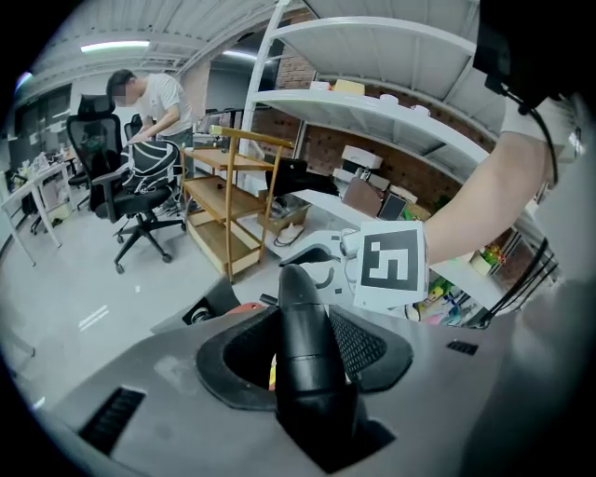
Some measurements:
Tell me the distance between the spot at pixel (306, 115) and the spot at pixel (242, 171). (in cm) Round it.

Taking depth into account, the spot at pixel (306, 115) and the spot at pixel (242, 171) are 62 centimetres apart.

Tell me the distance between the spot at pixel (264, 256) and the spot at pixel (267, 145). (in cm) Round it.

Taking depth into account, the spot at pixel (264, 256) and the spot at pixel (267, 145) are 119 centimetres apart.

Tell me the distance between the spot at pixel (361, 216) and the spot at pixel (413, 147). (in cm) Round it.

Taking depth into account, the spot at pixel (361, 216) and the spot at pixel (413, 147) are 59 centimetres apart.

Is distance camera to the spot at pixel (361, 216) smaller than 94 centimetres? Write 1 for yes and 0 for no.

1

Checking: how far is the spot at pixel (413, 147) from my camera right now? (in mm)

The camera is separated from the spot at pixel (413, 147) by 603 millimetres.

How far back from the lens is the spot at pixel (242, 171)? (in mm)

Looking through the camera, the spot at pixel (242, 171) is about 785 millimetres away.

